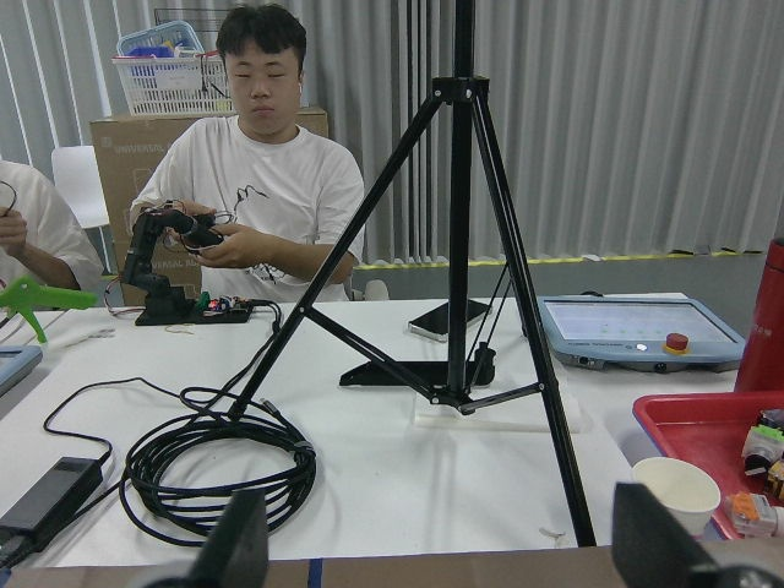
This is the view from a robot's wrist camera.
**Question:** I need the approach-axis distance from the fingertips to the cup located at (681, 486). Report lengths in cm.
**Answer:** About 33.0 cm.

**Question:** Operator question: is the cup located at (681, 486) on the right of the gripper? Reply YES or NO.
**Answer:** YES.

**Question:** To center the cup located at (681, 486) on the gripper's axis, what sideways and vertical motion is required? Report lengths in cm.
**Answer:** Right 24.2 cm, down 15.1 cm.

